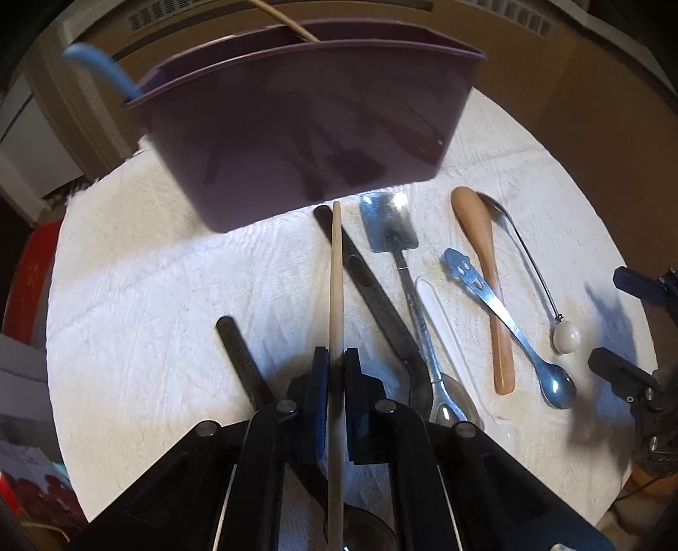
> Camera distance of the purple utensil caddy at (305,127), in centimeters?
10.8
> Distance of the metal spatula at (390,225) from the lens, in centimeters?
15.9
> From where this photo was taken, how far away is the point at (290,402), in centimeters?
8.3
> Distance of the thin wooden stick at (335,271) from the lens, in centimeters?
14.3
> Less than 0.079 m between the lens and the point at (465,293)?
no
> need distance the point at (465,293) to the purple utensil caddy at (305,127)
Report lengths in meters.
0.128
